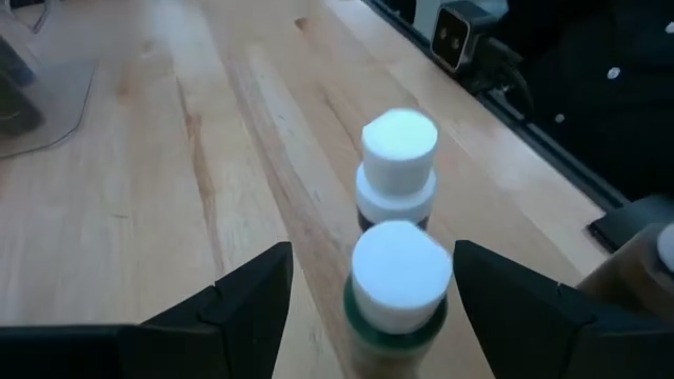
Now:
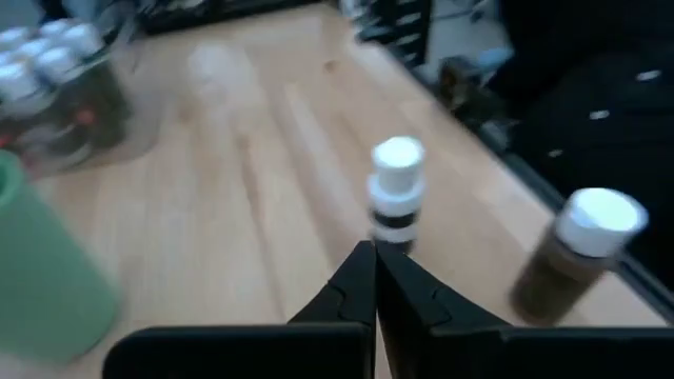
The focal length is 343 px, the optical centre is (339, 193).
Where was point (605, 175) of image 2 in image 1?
[620, 143]
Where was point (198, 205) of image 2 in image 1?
[134, 208]
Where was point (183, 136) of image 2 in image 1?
[118, 116]
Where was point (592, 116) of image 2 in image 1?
[609, 75]
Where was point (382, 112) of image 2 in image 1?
[368, 77]
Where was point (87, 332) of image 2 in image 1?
out of view
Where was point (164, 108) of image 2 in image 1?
[96, 81]
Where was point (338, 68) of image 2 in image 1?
[312, 26]
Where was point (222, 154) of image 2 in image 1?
[167, 138]
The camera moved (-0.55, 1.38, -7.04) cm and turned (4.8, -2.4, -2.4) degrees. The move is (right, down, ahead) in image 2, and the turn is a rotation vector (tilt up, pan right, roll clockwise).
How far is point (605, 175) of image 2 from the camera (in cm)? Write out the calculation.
In image 1: (620, 143)
Lens distortion: small
Without the rotation = (620, 143) rotated by (-4.8, 2.4, 2.4) degrees = (644, 183)
Disparity in x = 644 − 605 = 39 px
Pixels from centre = 644 − 339 = 305 px
Depth = (focal length × move right − pixels from centre × move ahead) ÷ disparity = (343 × (-0.55) − 305 × (-7.04)) ÷ 39 = (-188.65 − (-2147.2)) ÷ 39 = 1958.55 ÷ 39 = 50.2 cm
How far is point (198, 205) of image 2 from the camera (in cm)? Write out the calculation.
In image 1: (134, 208)
Lens distortion: small
Without the rotation = (134, 208) rotated by (-4.8, 2.4, 2.4) degrees = (151, 228)
Disparity in x = 151 − 198 = -47 px
Pixels from centre = 151 − 339 = -188 px
Depth = (focal length × move right − pixels from centre × move ahead) ÷ disparity = (343 × (-0.55) − (-188) × (-7.04)) ÷ (-47) = (-188.65 − 1323.52) ÷ (-47) = -1512.17 ÷ (-47) = 32.2 cm
